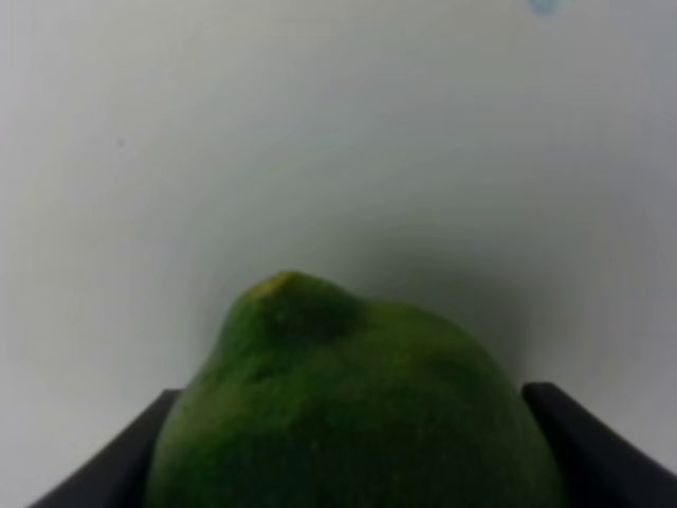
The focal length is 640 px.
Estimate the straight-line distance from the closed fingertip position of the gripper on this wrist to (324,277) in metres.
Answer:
0.030

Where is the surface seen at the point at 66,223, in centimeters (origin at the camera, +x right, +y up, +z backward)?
(-5.3, 0.7, -12.5)

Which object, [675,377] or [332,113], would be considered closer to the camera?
[332,113]

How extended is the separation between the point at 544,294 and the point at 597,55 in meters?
0.048

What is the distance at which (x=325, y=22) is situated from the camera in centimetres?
11.2

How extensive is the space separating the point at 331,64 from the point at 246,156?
23 mm

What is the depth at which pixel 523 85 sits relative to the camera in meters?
0.117

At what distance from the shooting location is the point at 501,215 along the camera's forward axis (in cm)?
12.7

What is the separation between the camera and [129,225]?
12.6cm

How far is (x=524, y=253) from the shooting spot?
0.428 ft

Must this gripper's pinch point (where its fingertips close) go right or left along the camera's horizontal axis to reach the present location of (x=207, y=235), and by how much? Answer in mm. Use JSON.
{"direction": "left", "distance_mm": 30}

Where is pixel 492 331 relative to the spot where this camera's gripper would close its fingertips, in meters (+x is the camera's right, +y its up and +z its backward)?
(0.029, 0.015, -0.018)

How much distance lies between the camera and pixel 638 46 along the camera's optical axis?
0.376ft

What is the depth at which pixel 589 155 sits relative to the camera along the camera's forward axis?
0.123 m

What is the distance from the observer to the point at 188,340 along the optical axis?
0.446ft

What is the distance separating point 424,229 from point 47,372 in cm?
8.6

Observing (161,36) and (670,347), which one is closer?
(161,36)

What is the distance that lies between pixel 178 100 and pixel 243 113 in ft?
0.039

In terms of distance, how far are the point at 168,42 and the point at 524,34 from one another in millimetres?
62

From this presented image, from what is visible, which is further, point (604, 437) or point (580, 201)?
point (580, 201)

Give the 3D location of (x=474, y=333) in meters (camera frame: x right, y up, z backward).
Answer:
(0.030, -0.016, -0.137)

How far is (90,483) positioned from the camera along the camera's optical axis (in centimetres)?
9.8

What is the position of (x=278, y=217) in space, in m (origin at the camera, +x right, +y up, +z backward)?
(-0.011, 0.008, -0.126)

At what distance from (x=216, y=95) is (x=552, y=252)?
73 mm

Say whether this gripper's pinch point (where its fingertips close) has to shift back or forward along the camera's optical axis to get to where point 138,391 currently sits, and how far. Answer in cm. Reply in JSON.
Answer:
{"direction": "forward", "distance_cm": 2.1}
